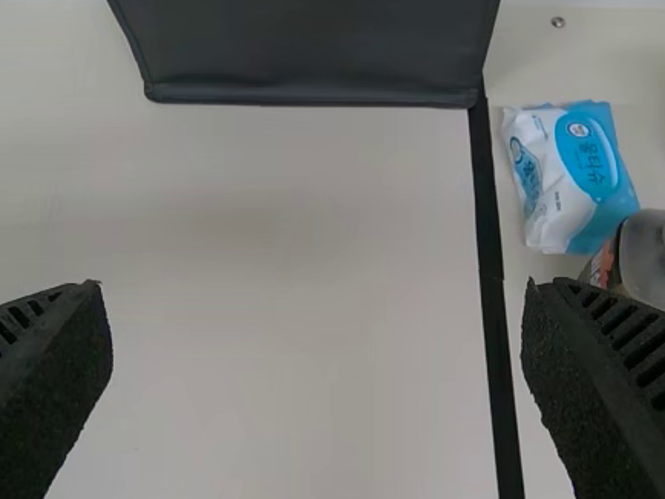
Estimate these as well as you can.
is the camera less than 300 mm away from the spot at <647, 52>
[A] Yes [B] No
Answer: B
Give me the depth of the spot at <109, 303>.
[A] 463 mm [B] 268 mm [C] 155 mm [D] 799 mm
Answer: A
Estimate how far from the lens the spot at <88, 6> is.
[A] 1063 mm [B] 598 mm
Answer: B
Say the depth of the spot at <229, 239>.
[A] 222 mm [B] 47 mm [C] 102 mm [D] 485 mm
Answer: D
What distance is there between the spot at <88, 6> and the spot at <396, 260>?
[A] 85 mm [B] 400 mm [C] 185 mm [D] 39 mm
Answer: B
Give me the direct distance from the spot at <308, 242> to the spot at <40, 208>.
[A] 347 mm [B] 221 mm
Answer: B
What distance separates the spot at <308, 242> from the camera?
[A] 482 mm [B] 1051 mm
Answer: A
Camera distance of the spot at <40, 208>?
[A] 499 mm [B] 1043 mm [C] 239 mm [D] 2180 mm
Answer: A
